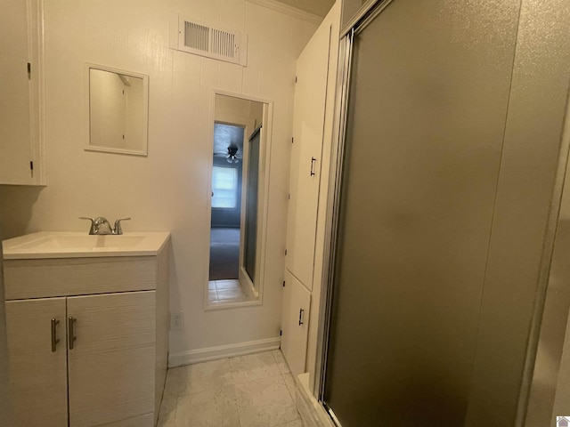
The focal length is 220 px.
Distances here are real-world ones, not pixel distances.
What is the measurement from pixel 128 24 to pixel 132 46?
0.12m

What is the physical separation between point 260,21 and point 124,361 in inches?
89.8

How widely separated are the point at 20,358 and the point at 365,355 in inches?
58.6

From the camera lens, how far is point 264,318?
6.04 ft

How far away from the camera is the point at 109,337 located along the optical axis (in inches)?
42.3

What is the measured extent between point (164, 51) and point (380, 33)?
1.35m

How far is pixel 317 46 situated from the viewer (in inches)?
53.9

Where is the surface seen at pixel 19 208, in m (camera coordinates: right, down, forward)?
(-1.58, -0.03, 1.33)

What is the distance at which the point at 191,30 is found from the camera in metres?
1.50

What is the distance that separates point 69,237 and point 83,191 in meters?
0.29

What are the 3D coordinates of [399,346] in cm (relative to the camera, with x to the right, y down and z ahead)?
(39, 46, 77)

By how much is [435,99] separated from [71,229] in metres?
1.99

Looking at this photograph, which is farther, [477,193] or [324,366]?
[324,366]

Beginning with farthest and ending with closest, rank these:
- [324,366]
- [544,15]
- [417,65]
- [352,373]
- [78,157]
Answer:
[78,157] > [324,366] > [352,373] > [417,65] > [544,15]

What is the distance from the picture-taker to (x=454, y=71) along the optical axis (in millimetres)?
622

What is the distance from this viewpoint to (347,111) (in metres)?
1.09

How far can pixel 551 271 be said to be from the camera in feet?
1.43

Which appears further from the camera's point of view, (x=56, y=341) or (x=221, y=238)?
(x=221, y=238)

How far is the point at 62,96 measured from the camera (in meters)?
1.33

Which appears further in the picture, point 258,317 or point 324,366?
point 258,317

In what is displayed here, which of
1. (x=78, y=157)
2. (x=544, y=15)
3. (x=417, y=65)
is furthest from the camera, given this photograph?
(x=78, y=157)

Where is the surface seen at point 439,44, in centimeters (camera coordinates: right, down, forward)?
(46, -50, 67)

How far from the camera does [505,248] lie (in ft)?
1.66
